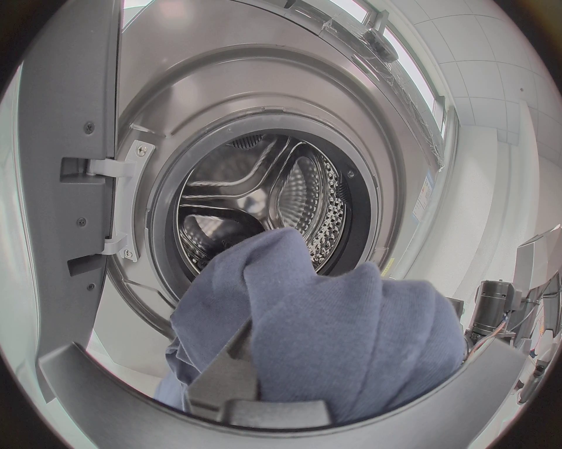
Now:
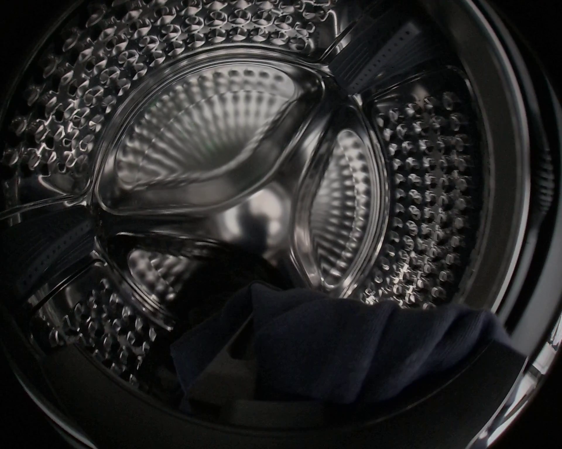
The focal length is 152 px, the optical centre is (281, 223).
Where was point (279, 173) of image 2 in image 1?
[264, 182]
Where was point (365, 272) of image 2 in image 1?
[311, 235]
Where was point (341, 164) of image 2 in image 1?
[295, 176]
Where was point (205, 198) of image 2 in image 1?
[232, 193]
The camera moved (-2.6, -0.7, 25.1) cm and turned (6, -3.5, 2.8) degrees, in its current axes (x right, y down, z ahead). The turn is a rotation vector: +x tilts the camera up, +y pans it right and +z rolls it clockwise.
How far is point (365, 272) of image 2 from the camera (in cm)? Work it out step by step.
Same point in image 1: (311, 235)
Lens distortion: too large to triangulate
Depth by eye ≈ 28.4 cm
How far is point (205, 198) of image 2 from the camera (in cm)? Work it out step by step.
Same point in image 1: (232, 193)
Lens distortion: small
With the camera's turn undone = (232, 193) rotated by (-6, 3.5, -2.8) degrees = (242, 212)
Disparity in x = 242 - 205 = 37 px
Pixels from centre = 242 - 281 = -39 px
Depth = (focal length * move right - pixels from centre * move ahead) / disparity = (152 * (-2.6) - (-39) * 25.1) / 37 = (-395.2 - (-978.9)) / 37 = 583.7 / 37 = 15.8 cm
